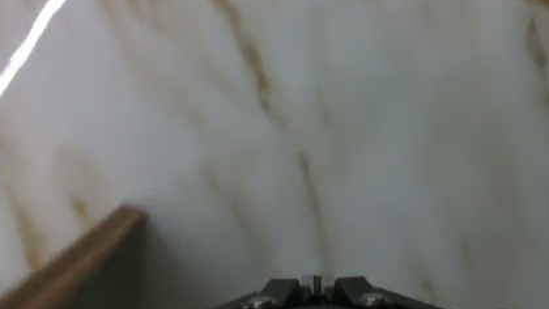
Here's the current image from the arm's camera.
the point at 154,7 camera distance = 16.1 inches
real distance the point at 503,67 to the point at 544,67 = 1.0 inches
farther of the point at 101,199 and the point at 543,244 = the point at 101,199
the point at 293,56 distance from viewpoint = 15.3 inches
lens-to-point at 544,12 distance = 14.2 inches
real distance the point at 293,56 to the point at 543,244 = 7.8 inches
